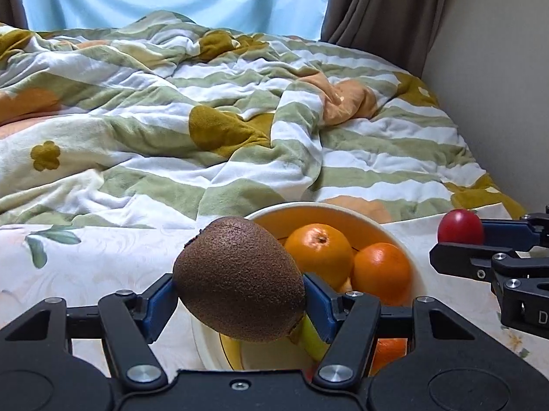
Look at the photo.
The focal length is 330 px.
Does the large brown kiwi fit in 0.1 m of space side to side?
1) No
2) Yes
2
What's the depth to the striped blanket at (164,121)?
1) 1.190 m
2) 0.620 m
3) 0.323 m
2
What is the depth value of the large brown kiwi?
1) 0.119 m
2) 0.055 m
1
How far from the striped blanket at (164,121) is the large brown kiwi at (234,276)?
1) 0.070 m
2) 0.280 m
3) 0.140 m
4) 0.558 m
4
